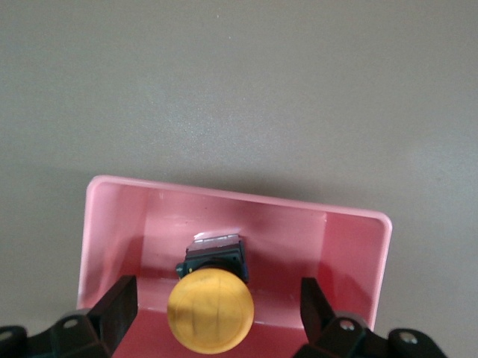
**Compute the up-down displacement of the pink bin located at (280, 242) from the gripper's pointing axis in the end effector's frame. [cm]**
1.0 cm up

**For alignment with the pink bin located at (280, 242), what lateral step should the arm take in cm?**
3.9 cm to the right

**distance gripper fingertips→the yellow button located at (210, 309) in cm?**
about 3.8 cm

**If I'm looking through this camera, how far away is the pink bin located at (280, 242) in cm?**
about 20.6 cm

